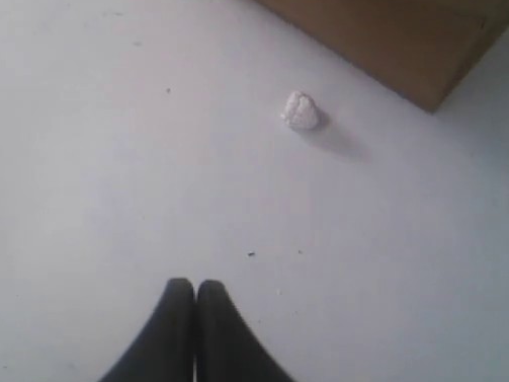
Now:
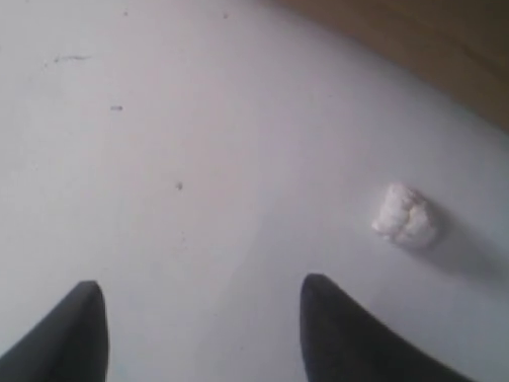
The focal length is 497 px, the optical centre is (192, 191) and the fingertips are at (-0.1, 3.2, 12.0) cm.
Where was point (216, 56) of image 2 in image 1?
[201, 21]
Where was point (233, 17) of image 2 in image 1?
[215, 2]
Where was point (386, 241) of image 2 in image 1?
[287, 126]
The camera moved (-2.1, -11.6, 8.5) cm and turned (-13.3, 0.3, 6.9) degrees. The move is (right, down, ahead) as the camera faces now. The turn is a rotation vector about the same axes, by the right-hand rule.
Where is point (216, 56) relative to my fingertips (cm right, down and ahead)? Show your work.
Match in image 1: (201, 21)
Lens distortion: small
Without the rotation = (201, 21) rotated by (13.3, -0.3, -6.9) degrees = (169, -121)
Shift in y = -121 - 56 = -177 px
Pixels from centre = -121 - 191 = -312 px
Depth = (focal length * move down - pixels from centre * move ahead) / shift = (497 * (-11.6) - (-312) * 8.5) / (-177) = (-5765.2 - (-2652)) / (-177) = -3113.2 / (-177) = 17.6 cm
Right of the camera = (x - centre x) * depth / focal length = (216 - 192) * 17.6 / 497 = 0.8 cm
Down from the camera = (y - centre y) * depth / focal length = (56 - 191) * 17.6 / 497 = -4.8 cm
Offset = (right, down, depth) - fingertips = (0.8, -4.8, 17.6) - (-0.1, 3.2, 12.0) = (0.9, -8.0, 5.6) cm
Between the fingers? no
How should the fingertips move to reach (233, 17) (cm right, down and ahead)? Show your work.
Match in image 1: (215, 2)
Lens distortion: small
Without the rotation = (215, 2) rotated by (13.3, -0.3, -6.9) degrees = (182, -147)
Shift in y = -147 - 17 = -164 px
Pixels from centre = -147 - 191 = -338 px
Depth = (focal length * move down - pixels from centre * move ahead) / shift = (497 * (-11.6) - (-338) * 8.5) / (-164) = (-5765.2 - (-2873)) / (-164) = -2892.2 / (-164) = 17.6 cm
Right of the camera = (x - centre x) * depth / focal length = (233 - 192) * 17.6 / 497 = 1.5 cm
Down from the camera = (y - centre y) * depth / focal length = (17 - 191) * 17.6 / 497 = -6.2 cm
Offset = (right, down, depth) - fingertips = (1.5, -6.2, 17.6) - (-0.1, 3.2, 12.0) = (1.6, -9.4, 5.6) cm
Between the fingers? no
